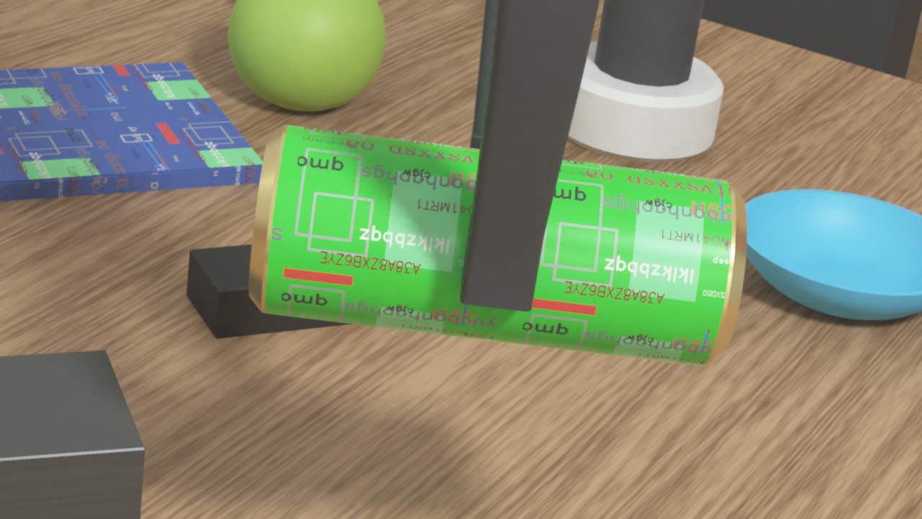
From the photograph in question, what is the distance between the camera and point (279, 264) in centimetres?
56.6

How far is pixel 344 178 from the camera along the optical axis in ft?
1.86

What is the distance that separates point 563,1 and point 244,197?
1.509 feet

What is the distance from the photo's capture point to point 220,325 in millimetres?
817

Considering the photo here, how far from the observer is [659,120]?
1.02 metres

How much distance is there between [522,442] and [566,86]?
29.2cm

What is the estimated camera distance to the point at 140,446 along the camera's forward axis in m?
0.63

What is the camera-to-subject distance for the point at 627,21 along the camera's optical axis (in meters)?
1.02

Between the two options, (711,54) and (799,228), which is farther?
(711,54)

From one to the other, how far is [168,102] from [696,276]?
1.591 ft

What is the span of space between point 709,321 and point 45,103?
49.5 centimetres

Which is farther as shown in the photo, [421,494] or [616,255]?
[421,494]

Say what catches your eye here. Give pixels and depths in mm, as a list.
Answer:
- can (410, 238): 564 mm

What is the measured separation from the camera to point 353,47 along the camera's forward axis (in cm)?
100.0

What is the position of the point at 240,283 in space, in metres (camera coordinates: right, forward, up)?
(-0.086, 0.816, -0.009)

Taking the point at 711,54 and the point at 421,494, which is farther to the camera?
the point at 711,54

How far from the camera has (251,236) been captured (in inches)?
35.59

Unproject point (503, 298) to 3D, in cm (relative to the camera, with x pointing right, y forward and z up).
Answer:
(1.1, 55.6, -1.0)
